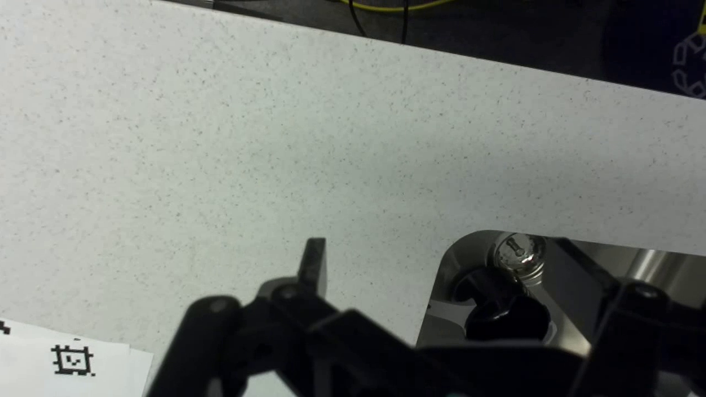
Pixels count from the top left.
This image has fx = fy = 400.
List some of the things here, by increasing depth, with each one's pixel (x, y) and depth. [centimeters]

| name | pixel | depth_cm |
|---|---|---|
| white paper sheet | [138, 364] | 43.6 |
| stainless steel sink | [683, 277] | 56.4 |

